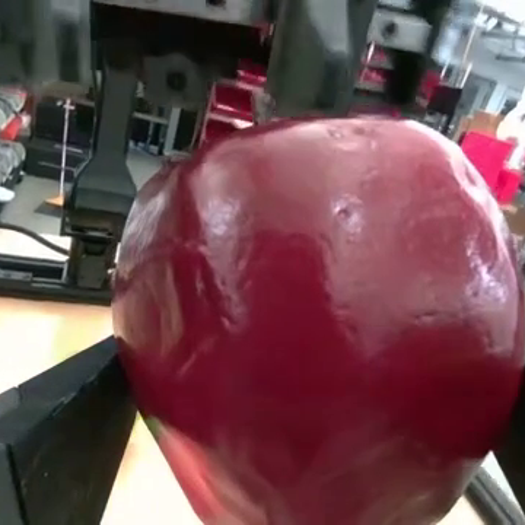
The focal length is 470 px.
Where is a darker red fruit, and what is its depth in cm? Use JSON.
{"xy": [318, 305], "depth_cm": 6.5}
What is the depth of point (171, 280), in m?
0.071
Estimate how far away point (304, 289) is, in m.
0.065
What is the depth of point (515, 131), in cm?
301.6
